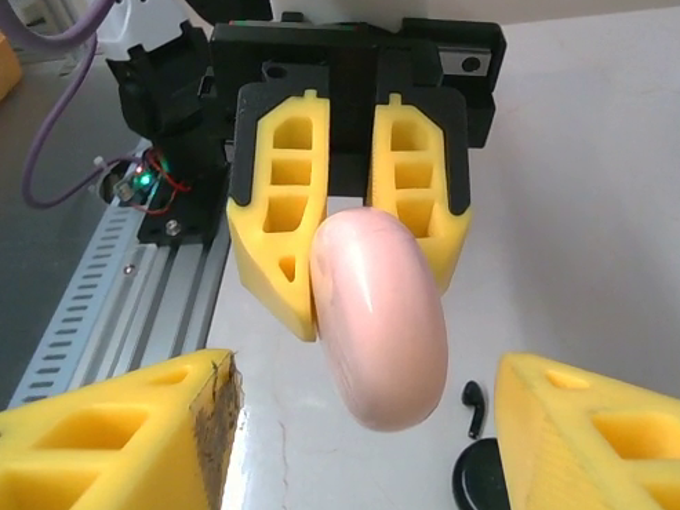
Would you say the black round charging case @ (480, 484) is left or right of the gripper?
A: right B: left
A
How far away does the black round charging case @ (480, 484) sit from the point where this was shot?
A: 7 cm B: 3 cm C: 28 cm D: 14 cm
C
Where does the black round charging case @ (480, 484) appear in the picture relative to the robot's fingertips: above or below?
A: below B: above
A
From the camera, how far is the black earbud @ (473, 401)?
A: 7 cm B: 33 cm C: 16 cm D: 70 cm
B
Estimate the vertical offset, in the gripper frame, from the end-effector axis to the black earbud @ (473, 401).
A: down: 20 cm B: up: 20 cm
A
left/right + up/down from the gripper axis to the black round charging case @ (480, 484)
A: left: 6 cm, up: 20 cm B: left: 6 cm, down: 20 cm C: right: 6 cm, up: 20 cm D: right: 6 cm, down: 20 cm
D
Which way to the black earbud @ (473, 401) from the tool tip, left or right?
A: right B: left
A
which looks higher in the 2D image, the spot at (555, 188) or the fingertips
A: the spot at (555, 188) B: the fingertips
A
